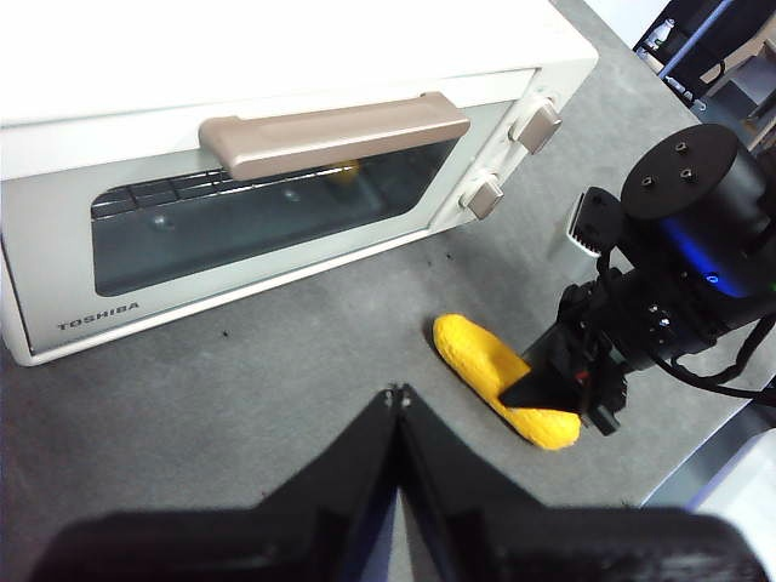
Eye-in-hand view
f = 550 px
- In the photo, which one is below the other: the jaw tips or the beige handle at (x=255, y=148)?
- the jaw tips
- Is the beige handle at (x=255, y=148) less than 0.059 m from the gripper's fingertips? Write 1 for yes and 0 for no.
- 0
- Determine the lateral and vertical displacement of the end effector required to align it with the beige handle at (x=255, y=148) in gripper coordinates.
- 0.057 m left, 0.048 m up
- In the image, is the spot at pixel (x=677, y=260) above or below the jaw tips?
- above
